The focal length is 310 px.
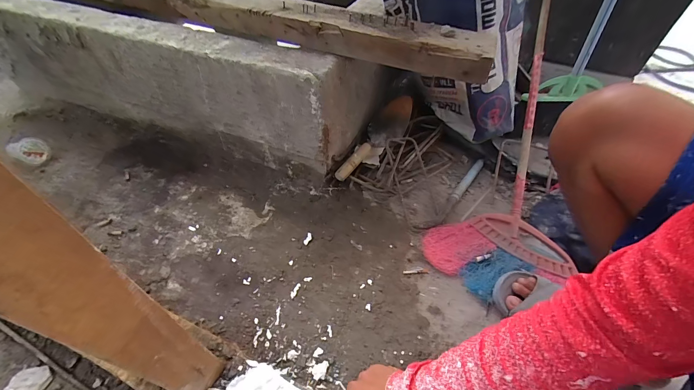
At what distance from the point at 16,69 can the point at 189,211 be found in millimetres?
838

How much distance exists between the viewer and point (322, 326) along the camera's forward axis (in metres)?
0.57

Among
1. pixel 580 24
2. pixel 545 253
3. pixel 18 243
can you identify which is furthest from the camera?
pixel 580 24

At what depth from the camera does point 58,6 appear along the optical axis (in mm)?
790

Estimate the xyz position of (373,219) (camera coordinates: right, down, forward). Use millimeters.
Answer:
(60, 55, 700)

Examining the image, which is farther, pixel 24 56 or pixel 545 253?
pixel 24 56

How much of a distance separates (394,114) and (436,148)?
0.15 metres

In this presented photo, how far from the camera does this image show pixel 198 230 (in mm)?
704

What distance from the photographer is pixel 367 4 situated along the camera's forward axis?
76.2 cm

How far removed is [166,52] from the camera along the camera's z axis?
25.71 inches

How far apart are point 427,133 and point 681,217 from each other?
64.3cm

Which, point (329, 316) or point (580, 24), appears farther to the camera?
point (580, 24)

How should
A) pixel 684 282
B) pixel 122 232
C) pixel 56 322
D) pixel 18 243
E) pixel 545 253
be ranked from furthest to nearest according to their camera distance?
1. pixel 122 232
2. pixel 545 253
3. pixel 684 282
4. pixel 56 322
5. pixel 18 243

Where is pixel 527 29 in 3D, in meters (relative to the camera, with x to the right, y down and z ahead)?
(0.503, -0.461, 0.853)

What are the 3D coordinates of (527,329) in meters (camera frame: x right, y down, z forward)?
(0.180, 0.134, 0.306)

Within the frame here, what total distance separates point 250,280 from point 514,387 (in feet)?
1.59

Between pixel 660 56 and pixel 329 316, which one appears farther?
pixel 660 56

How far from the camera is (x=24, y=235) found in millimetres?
164

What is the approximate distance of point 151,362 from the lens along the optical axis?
0.30 metres

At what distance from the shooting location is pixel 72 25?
0.72 meters

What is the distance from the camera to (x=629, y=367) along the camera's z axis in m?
0.26

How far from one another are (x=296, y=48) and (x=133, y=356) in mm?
584

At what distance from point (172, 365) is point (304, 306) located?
0.935 ft
